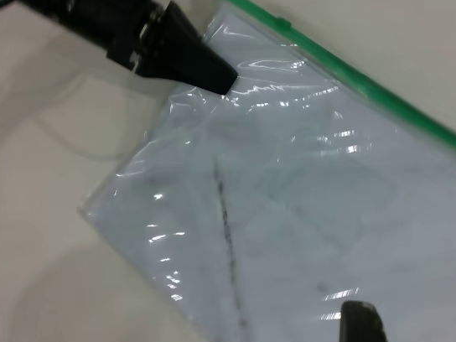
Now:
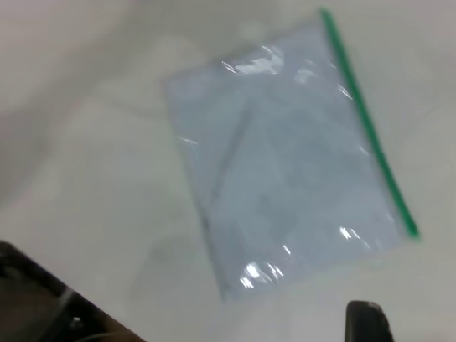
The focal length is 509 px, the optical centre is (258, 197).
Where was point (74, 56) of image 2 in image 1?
[7, 90]
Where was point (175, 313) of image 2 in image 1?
out of view
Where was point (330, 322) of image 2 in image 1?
out of view
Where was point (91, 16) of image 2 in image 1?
[36, 34]
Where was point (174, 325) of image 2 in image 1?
out of view
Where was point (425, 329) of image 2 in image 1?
out of view
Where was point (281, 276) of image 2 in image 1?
out of view
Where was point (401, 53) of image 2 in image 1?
out of view
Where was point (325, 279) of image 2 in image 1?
out of view
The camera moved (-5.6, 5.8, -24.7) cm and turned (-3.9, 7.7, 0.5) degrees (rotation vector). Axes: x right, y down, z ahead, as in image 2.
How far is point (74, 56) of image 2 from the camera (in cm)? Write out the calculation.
Same point in image 1: (7, 90)
Lens distortion: small
Corrected for the turn = (7, 90) rotated by (3.9, -7.7, -0.5) degrees = (-91, 45)
Parallax in x = -91 − 74 = -165 px
Pixels from centre = -91 − 258 = -349 px
Depth = (focal length × move right − pixels from centre × move ahead) / parallax = (509 × (-5.6) − (-349) × (-24.7)) / (-165) = (-2850.4 − 8620.3) / (-165) = -11470.7 / (-165) = 69.5 cm
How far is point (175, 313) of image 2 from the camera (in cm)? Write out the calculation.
Same point in image 1: out of view, so can't triangulate
Depth by eye ≈ 59.4 cm
